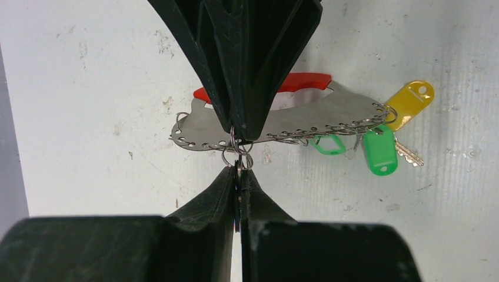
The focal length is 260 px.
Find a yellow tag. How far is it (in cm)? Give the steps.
Position in the image: (413, 98)
Endpoints: (398, 92), (416, 114)
Size in the image = sqrt((416 - 398)^2 + (114 - 92)^2) = 28 px
True size ≈ 2.2 cm
Distance = focal length * true size / size in the image = 260 * 2.2 / 28 = 20.4 cm
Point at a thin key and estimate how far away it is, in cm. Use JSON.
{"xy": [404, 152], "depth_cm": 21.0}
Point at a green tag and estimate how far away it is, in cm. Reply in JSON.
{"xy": [378, 142], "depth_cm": 20.2}
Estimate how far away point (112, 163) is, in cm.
35.7
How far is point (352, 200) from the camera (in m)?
0.233
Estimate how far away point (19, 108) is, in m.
0.429
